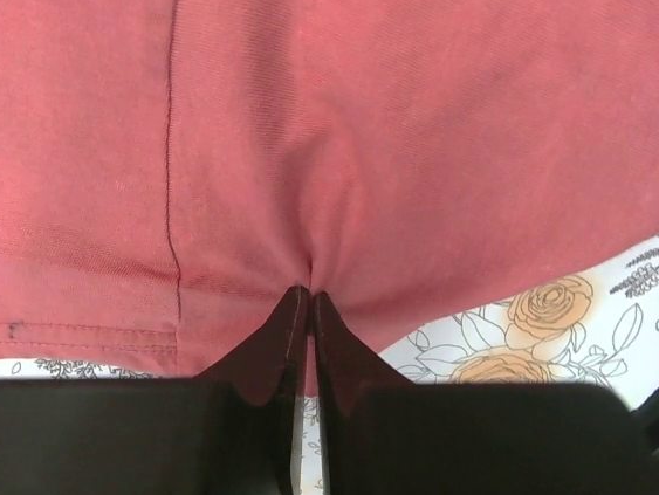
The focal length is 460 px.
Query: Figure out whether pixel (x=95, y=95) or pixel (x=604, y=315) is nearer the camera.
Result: pixel (x=95, y=95)
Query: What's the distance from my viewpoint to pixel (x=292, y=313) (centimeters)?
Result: ~12 centimeters
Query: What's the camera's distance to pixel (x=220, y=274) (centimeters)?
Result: ~15 centimeters
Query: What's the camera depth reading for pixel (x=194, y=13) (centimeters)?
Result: ~11 centimeters
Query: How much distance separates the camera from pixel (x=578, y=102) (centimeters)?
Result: ~12 centimeters
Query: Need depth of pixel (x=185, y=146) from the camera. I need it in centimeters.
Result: ~13 centimeters
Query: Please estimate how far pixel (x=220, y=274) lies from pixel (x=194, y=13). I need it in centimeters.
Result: ~8 centimeters
